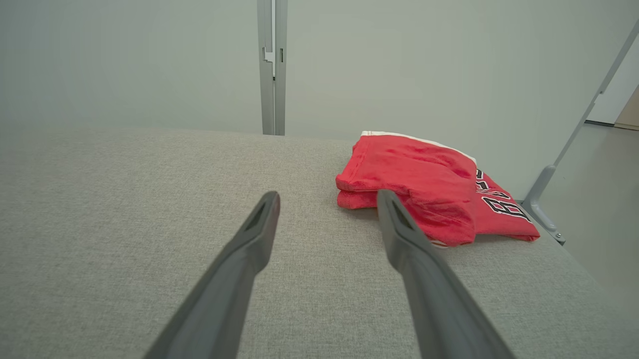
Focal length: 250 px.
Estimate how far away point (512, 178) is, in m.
0.880
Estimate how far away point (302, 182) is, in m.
0.339
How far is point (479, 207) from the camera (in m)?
0.294
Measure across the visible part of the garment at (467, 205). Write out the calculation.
Physical size ≈ 25.9 cm
Edges: (350, 159), (540, 234)
Size in pixels = √((540 − 350)² + (234 − 159)²) = 204 px
